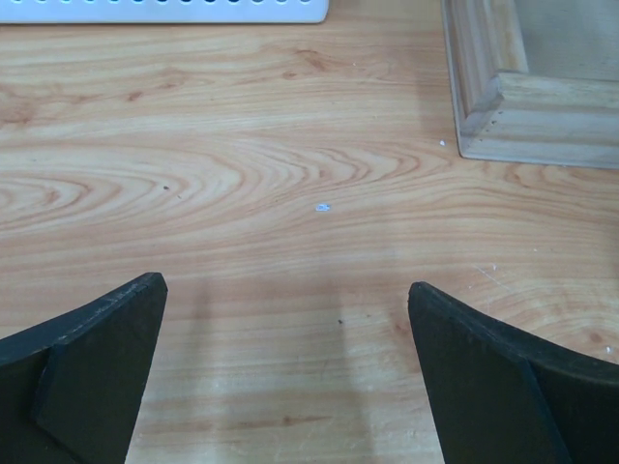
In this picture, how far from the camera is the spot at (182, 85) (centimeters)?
I'd say 25.6 centimeters.
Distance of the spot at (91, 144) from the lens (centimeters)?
Somewhere near 23.6 centimeters.
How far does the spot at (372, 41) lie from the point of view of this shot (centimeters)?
The spot at (372, 41) sits about 27.8 centimeters away.
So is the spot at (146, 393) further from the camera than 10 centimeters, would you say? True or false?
True.
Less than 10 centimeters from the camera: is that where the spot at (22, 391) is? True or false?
True.
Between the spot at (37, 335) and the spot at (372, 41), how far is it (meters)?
It's about 0.263 meters.
